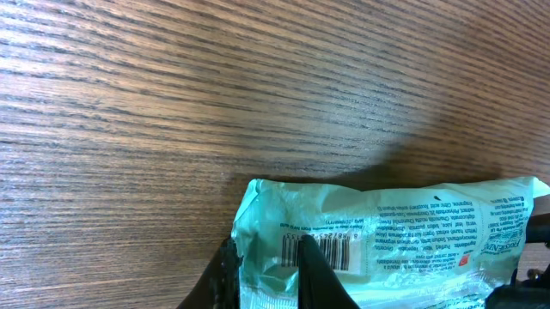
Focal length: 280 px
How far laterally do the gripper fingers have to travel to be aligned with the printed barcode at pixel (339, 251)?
0.9 in to the right
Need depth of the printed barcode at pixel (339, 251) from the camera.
3.8 in
